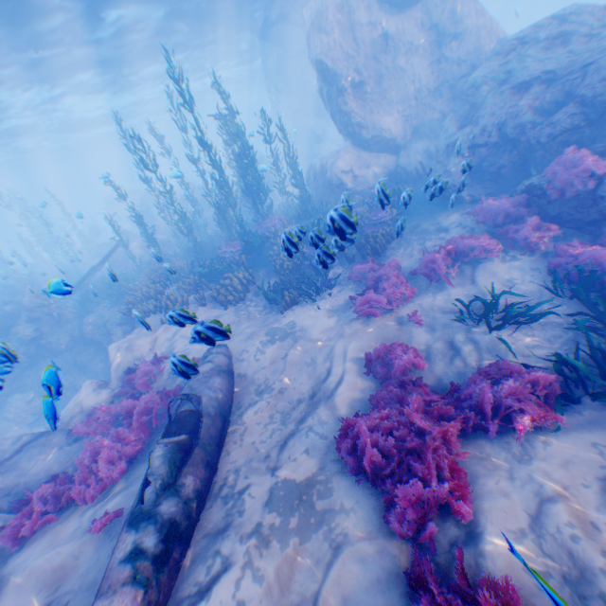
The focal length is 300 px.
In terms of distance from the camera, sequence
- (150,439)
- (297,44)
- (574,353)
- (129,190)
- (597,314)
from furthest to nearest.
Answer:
(129,190) → (297,44) → (150,439) → (597,314) → (574,353)

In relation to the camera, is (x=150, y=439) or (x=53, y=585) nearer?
(x=53, y=585)

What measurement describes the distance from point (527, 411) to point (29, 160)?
60780mm

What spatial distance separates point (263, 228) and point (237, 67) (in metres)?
30.7

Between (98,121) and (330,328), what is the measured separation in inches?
1680

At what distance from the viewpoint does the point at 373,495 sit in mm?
4117

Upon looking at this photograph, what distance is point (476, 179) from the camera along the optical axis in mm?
11109

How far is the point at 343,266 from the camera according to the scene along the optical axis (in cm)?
1152

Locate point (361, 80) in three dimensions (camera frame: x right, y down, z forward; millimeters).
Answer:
(2808, -10706, 14609)

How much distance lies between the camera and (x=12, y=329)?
14.6m

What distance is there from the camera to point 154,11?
55.4 feet

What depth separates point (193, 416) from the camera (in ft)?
20.2

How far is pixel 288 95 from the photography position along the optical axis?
29.4 m

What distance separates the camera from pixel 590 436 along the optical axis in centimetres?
429

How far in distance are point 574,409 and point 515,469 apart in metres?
1.57

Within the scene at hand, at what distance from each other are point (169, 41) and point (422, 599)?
29.9 metres

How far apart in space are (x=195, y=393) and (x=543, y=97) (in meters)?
13.9

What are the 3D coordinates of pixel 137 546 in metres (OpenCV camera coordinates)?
(-2.02, 2.99, 3.71)

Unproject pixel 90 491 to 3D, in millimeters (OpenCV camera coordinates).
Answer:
(-4037, 3587, 5754)

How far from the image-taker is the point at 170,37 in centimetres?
2069

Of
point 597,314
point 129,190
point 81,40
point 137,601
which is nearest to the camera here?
point 137,601

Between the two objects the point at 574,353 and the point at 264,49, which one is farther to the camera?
the point at 264,49

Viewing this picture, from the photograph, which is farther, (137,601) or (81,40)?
(81,40)
